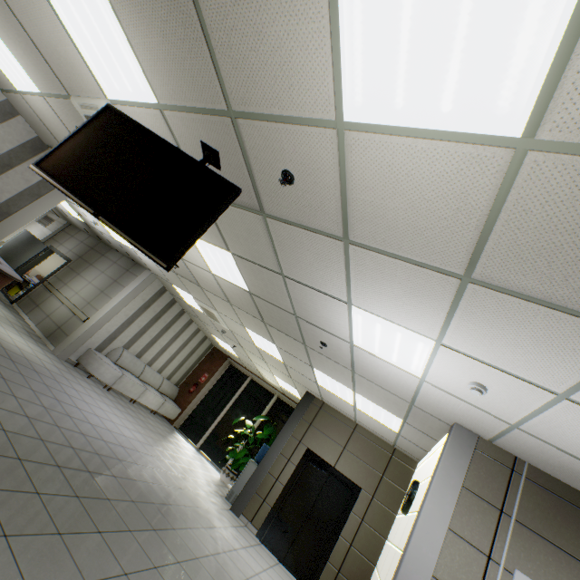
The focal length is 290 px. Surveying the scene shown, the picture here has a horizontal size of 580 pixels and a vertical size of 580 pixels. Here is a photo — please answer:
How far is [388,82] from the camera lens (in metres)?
1.53

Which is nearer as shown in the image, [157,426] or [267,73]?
[267,73]

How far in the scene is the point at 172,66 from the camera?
2.36 meters

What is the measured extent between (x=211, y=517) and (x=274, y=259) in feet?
16.9

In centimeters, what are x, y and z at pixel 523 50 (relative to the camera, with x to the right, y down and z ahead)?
(94, -97, 117)

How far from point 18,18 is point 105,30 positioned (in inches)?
67.1

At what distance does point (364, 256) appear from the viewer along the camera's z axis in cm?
263

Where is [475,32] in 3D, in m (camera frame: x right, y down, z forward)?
(0.78, -1.08, 1.21)

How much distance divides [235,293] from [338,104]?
4282 millimetres

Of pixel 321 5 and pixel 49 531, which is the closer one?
pixel 321 5

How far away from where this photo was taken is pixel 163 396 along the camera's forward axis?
10648 mm

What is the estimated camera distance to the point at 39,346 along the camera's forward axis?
7.32 m

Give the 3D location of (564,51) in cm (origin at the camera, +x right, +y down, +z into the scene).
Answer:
(106, -92, 112)

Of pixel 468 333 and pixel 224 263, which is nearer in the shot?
pixel 468 333

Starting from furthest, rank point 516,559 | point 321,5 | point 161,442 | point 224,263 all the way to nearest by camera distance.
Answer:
point 161,442 > point 224,263 > point 516,559 > point 321,5

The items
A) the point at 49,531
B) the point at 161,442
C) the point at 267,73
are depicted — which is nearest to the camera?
the point at 267,73

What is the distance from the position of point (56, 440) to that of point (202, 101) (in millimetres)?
4527

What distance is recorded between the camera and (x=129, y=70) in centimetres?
271

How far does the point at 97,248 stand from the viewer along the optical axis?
34.4ft

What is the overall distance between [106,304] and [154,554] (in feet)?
23.1

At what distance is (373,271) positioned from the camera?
272 cm

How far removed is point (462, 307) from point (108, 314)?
9.02 metres

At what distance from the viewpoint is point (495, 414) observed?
3.26m
